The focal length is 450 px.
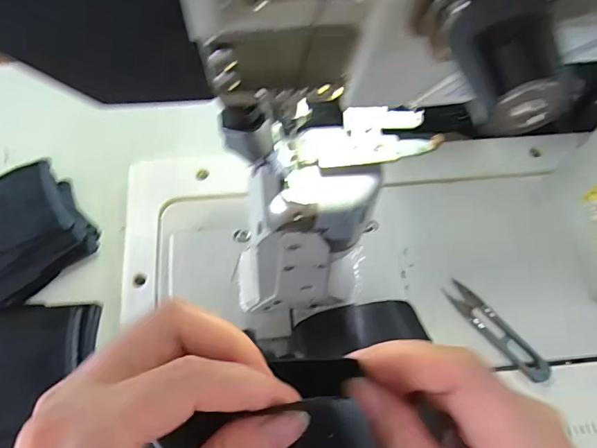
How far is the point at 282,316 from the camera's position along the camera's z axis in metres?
0.368

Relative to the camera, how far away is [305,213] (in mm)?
228

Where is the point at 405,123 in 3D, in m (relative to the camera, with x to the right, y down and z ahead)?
(0.055, -0.051, 0.229)

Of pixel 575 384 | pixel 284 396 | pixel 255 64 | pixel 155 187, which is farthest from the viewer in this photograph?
pixel 155 187

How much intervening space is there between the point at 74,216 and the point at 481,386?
377 millimetres

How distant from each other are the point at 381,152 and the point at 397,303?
0.175 m

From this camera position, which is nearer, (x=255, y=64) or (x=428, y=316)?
(x=255, y=64)

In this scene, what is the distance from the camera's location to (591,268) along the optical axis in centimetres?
38.3

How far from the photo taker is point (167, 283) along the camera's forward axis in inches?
15.16

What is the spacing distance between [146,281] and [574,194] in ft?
1.258

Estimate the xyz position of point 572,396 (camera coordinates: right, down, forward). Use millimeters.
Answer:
(222, 139, 362)

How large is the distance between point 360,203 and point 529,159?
308 mm

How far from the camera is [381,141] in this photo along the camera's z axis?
0.759 ft

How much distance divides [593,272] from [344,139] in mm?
285

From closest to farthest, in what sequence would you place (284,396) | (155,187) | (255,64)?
(255,64) → (284,396) → (155,187)

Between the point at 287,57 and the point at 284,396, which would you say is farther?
the point at 284,396

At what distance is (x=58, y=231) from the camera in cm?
39.5

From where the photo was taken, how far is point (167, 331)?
0.162 meters

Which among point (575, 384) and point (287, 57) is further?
point (575, 384)

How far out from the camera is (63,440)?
127mm

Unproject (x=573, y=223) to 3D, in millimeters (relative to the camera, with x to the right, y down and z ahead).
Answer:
(245, 0, 397)

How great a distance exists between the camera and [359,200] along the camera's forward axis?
0.232 m

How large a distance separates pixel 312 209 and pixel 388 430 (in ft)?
0.352
